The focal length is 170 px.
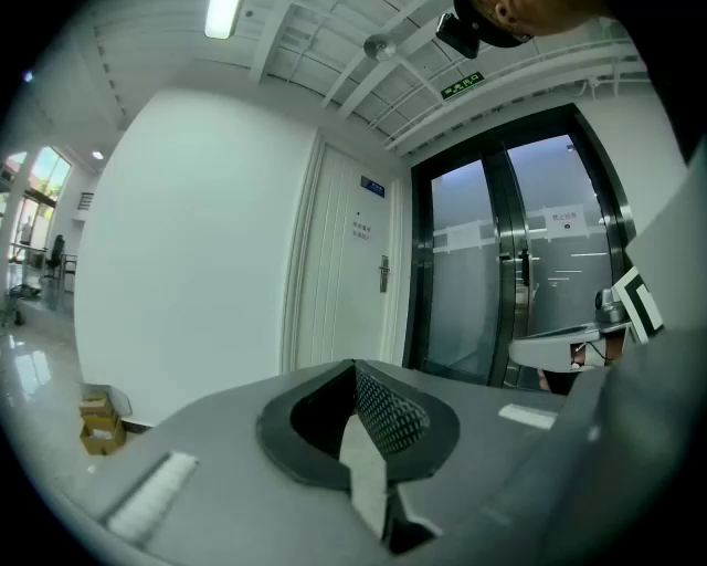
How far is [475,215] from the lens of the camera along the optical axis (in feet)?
4.035

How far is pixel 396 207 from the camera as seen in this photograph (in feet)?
5.025

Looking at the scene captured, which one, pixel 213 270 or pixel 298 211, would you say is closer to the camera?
pixel 213 270

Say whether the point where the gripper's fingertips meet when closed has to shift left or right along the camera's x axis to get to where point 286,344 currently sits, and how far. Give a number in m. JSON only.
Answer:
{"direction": "left", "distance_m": 0.412}

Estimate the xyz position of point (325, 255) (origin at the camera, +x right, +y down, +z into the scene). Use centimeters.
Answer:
(-19.0, -17.0, 113.1)

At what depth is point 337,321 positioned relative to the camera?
117.7 cm

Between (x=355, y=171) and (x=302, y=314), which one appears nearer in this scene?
(x=302, y=314)

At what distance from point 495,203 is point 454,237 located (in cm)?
46.6

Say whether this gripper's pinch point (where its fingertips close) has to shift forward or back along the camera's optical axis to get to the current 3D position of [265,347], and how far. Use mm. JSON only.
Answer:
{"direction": "forward", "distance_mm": 753}

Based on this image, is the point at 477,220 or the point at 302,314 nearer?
the point at 302,314

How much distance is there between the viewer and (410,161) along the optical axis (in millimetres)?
1743

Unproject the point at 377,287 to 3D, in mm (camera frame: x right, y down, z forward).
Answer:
(207, 64, 1401)

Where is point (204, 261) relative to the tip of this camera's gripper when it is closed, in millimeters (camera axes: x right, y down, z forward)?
(-769, -152, 579)

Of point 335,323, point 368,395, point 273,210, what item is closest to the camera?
point 368,395

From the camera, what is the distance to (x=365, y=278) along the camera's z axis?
1.329 m

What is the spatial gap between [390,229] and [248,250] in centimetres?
120.6

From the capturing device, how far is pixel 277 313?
912 mm

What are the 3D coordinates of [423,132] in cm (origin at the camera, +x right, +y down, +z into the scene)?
(73.4, -154.2, 130.8)

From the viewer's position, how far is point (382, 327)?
4.717ft

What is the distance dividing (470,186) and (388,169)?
2.694 ft

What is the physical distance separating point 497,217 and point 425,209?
30.05 inches

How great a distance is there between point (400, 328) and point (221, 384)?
1452 millimetres

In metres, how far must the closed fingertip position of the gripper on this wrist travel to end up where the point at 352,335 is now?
1.205

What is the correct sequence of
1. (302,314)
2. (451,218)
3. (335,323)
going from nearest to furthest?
(302,314), (335,323), (451,218)

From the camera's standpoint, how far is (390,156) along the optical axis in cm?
153.3

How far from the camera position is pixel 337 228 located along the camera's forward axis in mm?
1188

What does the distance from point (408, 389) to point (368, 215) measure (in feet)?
4.704
